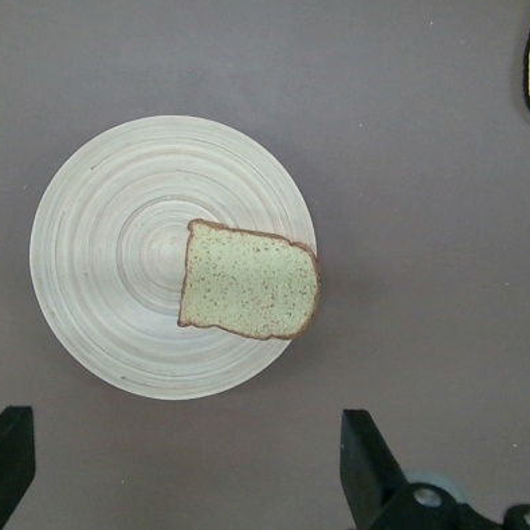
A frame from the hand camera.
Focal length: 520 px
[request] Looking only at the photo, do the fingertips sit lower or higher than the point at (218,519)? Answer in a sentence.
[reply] The fingertips are higher in the photo.
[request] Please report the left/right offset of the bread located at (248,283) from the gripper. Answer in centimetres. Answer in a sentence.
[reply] The arm's lateral step to align the jaws with the bread located at (248,283) is 3.6 centimeters right.
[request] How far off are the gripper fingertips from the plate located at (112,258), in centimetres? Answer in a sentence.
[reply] From the end effector fingertips to the plate located at (112,258) it is 41.7 centimeters.
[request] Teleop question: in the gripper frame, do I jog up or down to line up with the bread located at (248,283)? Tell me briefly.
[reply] Shift down.
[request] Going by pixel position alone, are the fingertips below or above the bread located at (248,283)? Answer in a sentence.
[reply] The fingertips appear below the bread located at (248,283) in the photo.
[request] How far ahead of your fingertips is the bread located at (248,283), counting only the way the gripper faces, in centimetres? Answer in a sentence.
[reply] Along the tool axis, the bread located at (248,283) sits beyond the tool tip by 37.2 centimeters.
